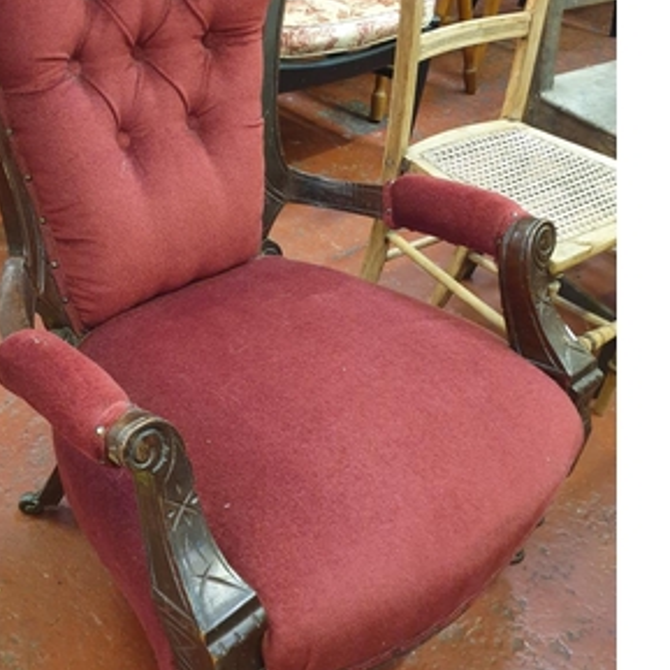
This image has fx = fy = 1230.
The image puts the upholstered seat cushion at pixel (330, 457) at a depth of 117cm.
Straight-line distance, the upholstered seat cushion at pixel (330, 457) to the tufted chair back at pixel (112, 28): 50cm.
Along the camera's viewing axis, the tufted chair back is 129cm out.
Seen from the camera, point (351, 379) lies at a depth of 126cm.
